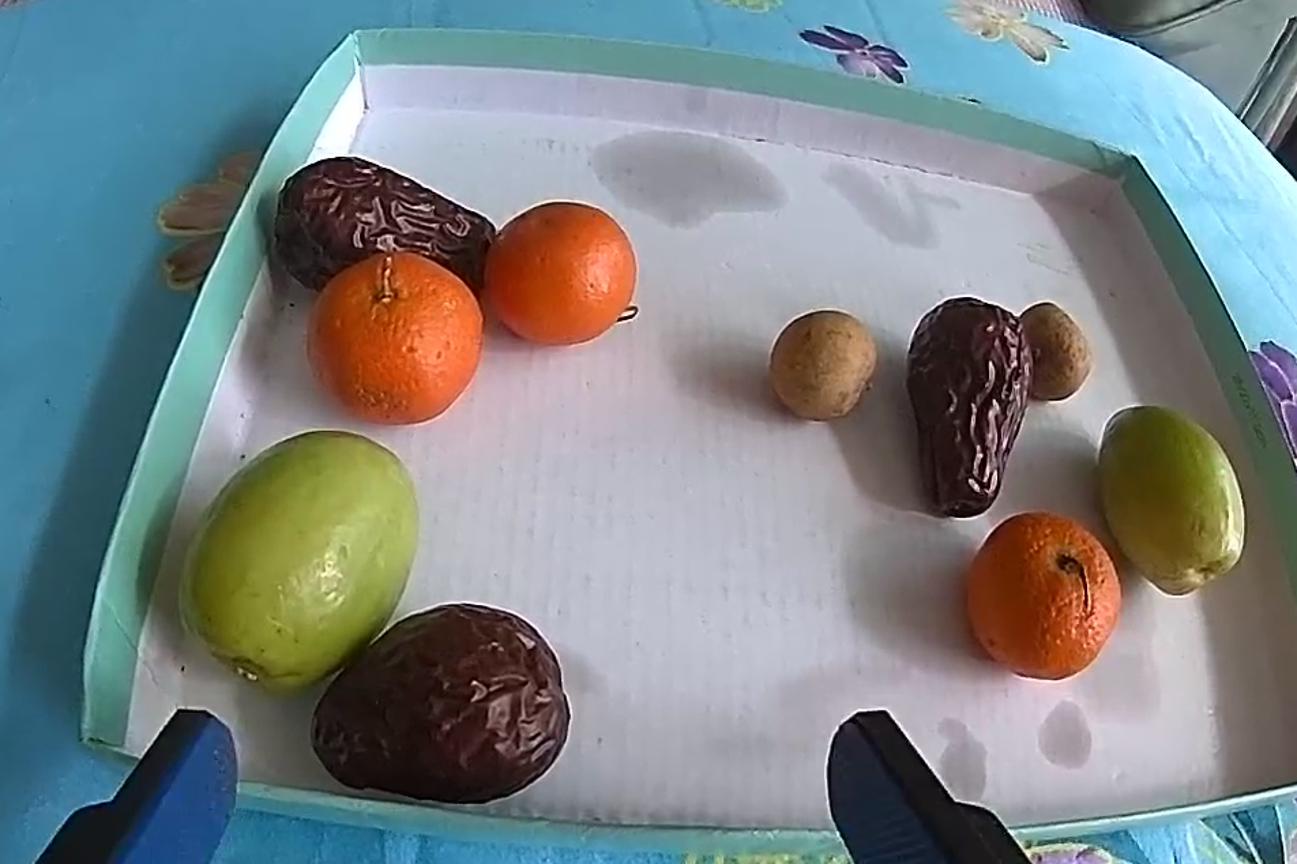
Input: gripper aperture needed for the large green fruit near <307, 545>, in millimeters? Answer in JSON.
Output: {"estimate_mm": 38}
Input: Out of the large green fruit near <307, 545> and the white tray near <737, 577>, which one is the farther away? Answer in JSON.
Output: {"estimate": "white tray"}
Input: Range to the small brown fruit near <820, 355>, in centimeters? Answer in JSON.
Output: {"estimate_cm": 18.2}
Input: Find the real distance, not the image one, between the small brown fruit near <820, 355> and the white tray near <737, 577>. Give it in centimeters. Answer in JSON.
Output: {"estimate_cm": 5.5}
